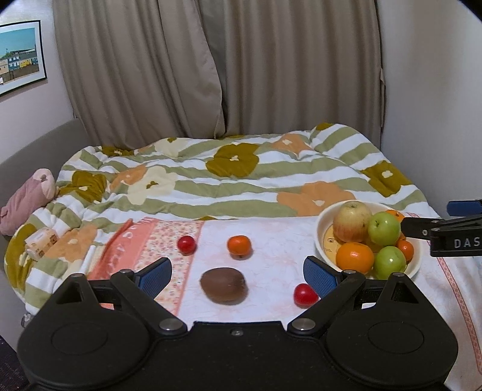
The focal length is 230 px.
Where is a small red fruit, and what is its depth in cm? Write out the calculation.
Position in the image: (186, 244)
Endpoints: (182, 236), (191, 254)
Size in the image = sqrt((191 - 182)^2 + (254 - 236)^2) = 20 px
Real size ≈ 3.3 cm
Depth = focal length * real size / size in the image = 230 * 3.3 / 20 = 38.0 cm
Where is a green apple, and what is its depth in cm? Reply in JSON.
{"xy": [384, 226], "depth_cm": 27.3}
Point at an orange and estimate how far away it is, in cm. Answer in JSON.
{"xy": [357, 257], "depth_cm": 26.9}
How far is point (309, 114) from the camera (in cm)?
127.0
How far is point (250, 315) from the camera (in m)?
0.28
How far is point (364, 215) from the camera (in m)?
0.31
